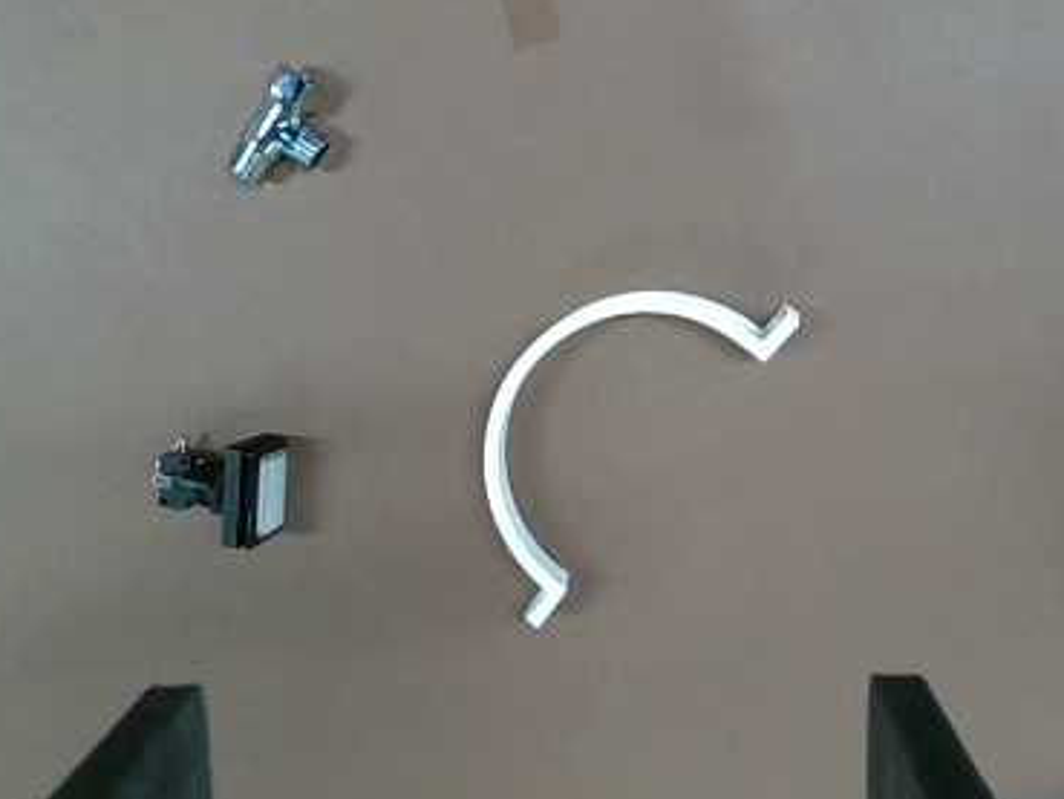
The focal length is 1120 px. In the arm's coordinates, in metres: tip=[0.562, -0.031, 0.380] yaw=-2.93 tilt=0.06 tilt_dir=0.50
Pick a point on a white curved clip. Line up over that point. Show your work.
White curved clip: pixel (500, 442)
Going straight down, the gripper lands at: (636, 326)
Error right in the picture ≈ -0.067 m
Error up in the picture ≈ -0.054 m
Picture right, in the arm's axes = (cos(yaw), sin(yaw)) = (cos(-2.93), sin(-2.93)) = (-0.978, -0.210)
Picture up, in the arm's axes = (-sin(yaw), cos(yaw)) = (0.210, -0.978)
Move = error right * picture right + error up * picture up = -0.067 * (-0.978, -0.210) + (-0.054) * (0.210, -0.978) = (0.054, 0.067) m
Goal = tip + move = (0.562, -0.031) + (0.054, 0.067) = (0.616, 0.036) m
Distance to move = sqrt(0.054^2 + 0.067^2) = 0.086 m
Lined up to begin with (within 0.02 m)? 0.086 >= 0.02, so no
